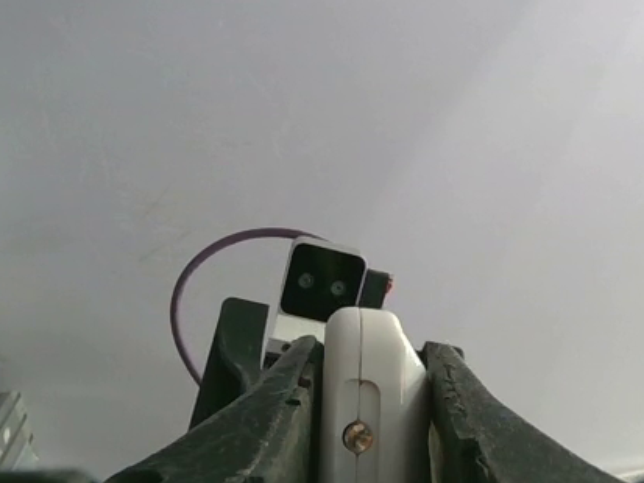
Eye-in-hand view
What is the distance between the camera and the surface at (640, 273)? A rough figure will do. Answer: 84cm
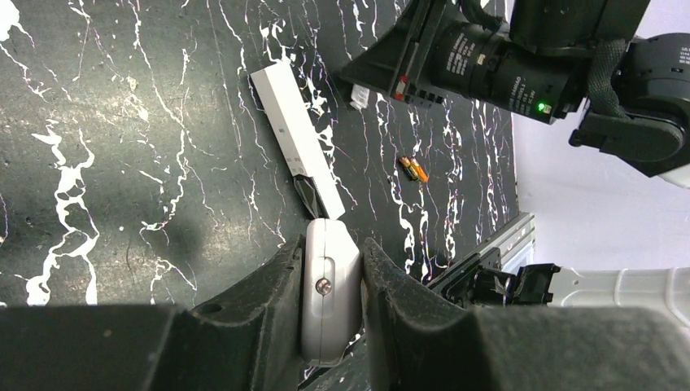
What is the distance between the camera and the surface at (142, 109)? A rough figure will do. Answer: 25cm
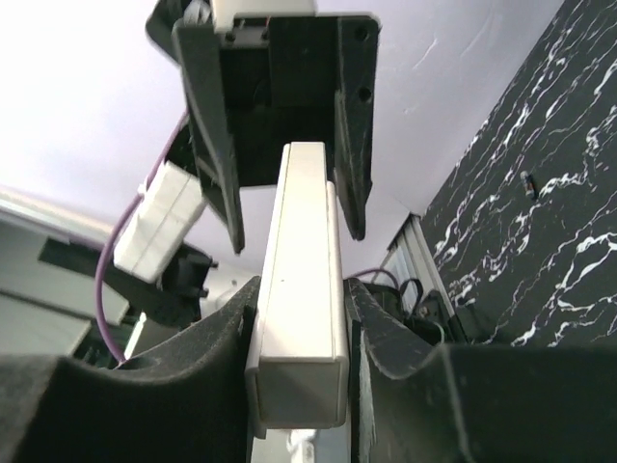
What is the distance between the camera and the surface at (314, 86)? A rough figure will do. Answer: 24cm
